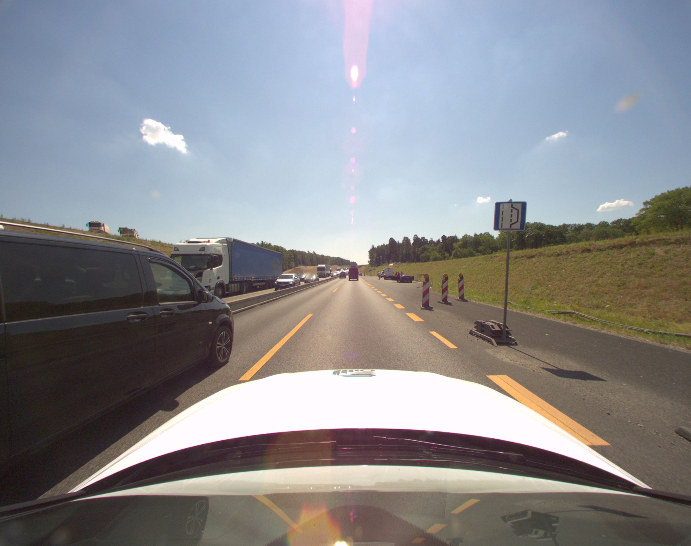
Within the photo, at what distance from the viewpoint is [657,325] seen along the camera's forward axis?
7.74 metres

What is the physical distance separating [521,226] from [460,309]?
5.73m

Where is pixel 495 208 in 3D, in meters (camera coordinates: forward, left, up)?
(5.55, -3.13, 1.33)

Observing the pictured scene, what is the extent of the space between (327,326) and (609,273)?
13.3m

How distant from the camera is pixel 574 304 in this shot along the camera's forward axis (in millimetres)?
11203

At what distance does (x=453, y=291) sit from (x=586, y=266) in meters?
7.92

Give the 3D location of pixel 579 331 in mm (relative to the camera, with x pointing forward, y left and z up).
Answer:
(6492, -5753, -1495)

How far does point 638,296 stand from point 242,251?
2166 cm

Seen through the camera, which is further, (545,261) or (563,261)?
(545,261)

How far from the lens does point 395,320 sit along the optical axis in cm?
826

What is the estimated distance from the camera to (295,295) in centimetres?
1812

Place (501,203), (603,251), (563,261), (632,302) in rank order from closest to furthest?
(501,203), (632,302), (603,251), (563,261)

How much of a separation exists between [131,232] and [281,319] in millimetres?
84945

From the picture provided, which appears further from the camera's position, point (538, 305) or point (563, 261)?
point (563, 261)

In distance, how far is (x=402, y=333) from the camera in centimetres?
654

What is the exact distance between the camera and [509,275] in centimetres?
1907

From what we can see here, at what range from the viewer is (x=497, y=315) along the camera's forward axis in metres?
9.21

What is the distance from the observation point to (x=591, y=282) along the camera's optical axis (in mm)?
12007

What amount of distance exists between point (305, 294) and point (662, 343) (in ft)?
55.4

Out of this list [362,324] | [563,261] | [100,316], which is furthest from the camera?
[563,261]

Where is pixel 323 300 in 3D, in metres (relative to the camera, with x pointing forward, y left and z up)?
(14.81, 1.52, -1.63)

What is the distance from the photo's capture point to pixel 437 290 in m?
22.5

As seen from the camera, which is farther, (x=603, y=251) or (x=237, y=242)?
(x=237, y=242)
